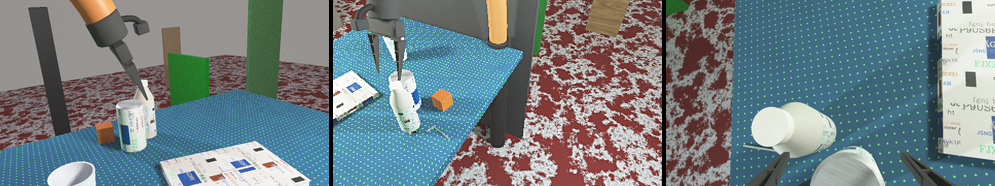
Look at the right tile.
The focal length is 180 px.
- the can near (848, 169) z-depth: 152 mm
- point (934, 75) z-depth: 276 mm
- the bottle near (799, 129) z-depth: 154 mm
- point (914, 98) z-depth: 273 mm
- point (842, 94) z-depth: 295 mm
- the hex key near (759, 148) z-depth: 294 mm
